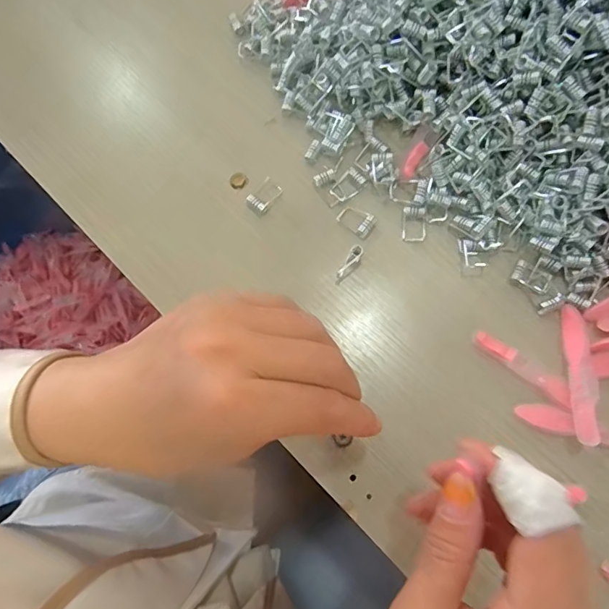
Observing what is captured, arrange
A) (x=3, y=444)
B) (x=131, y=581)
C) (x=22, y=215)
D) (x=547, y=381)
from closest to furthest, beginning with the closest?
(x=3, y=444), (x=131, y=581), (x=547, y=381), (x=22, y=215)

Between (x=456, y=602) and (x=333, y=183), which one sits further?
(x=333, y=183)

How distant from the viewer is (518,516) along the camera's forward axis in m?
0.16

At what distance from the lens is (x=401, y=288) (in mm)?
302

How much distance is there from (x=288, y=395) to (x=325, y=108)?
0.22m

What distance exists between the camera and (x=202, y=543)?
1.093 feet

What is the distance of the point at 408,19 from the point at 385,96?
0.04 metres

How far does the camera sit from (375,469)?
0.27 metres

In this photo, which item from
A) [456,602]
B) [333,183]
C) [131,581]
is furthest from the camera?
[333,183]

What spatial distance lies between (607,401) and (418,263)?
0.441 feet

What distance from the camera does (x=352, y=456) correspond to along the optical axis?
0.894 feet

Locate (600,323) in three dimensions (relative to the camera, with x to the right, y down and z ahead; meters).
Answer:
(0.176, 0.012, 0.284)

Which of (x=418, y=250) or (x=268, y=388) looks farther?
(x=418, y=250)

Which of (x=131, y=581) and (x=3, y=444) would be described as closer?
(x=3, y=444)

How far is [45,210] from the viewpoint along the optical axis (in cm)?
97.7

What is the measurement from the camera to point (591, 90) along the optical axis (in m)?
0.28

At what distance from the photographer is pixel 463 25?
286mm

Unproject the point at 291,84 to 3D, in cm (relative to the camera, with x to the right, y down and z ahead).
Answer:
(-0.8, -14.7, 33.1)

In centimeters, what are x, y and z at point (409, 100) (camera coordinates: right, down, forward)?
(6.8, -13.1, 31.7)

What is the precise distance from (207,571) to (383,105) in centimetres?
31.9

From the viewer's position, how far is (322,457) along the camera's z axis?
27.0 centimetres

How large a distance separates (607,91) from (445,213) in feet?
0.36

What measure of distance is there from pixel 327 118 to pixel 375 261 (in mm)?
103
